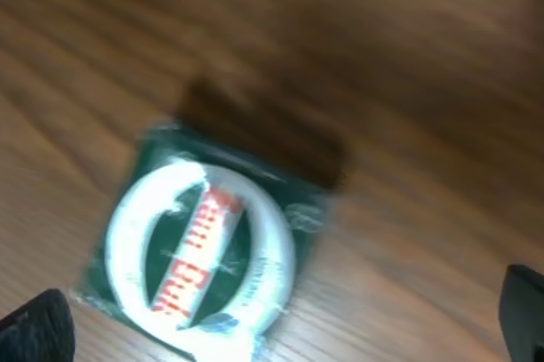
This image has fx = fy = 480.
> How wide is the packet, for grasping purposes? Roughly is fine. Tell me briefly.
6 centimeters or so.
